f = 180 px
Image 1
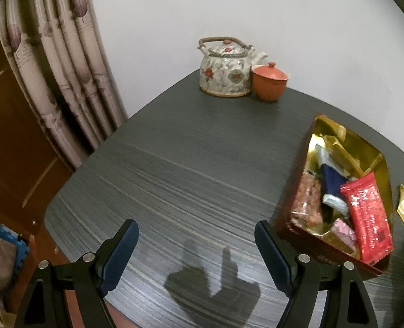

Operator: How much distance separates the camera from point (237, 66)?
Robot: Around 34.0 cm.
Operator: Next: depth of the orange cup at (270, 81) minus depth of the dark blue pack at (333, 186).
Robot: The orange cup at (270, 81) is 15.1 cm farther back.
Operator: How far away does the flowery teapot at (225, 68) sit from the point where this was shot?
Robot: Close to 34.4 cm.
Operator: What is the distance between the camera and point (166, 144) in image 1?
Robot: Depth: 29.4 cm.
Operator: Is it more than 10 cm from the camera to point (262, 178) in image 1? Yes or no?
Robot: yes
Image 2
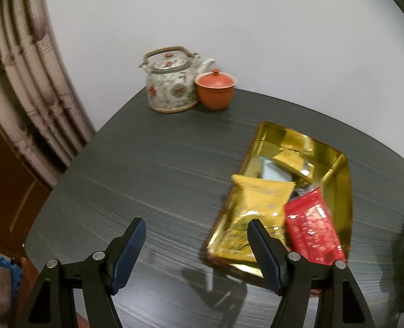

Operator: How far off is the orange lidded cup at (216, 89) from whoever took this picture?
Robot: It's roughly 33.5 cm from the lens.
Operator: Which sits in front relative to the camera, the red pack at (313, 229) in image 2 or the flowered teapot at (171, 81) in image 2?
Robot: Going with the red pack.
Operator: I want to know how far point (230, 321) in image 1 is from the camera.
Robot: Depth: 12.4 cm.
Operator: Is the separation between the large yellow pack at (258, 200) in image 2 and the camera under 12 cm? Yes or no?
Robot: no
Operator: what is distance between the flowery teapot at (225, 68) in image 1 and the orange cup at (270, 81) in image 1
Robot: The distance is about 10.0 cm.
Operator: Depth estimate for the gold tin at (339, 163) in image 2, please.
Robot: It's roughly 25.4 cm from the lens.
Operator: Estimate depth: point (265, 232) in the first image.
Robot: Around 9.7 cm.
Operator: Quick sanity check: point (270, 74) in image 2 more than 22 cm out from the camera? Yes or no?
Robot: yes
